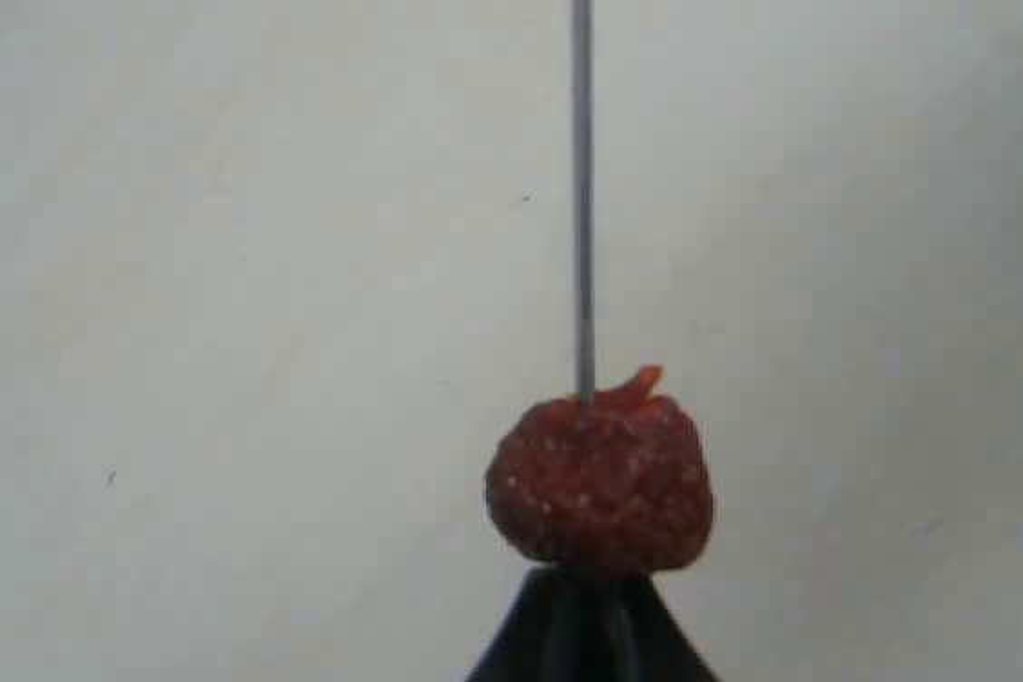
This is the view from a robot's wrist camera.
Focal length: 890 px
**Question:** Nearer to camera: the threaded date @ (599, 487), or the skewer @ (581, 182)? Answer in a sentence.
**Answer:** Of the threaded date @ (599, 487) and the skewer @ (581, 182), the shallower in depth is the threaded date.

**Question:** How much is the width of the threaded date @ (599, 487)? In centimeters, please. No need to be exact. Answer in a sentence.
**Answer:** The real width of the threaded date @ (599, 487) is roughly 3 cm.

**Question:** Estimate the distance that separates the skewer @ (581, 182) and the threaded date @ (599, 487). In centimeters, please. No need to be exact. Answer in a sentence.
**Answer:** The distance from the skewer @ (581, 182) to the threaded date @ (599, 487) is 16 cm.

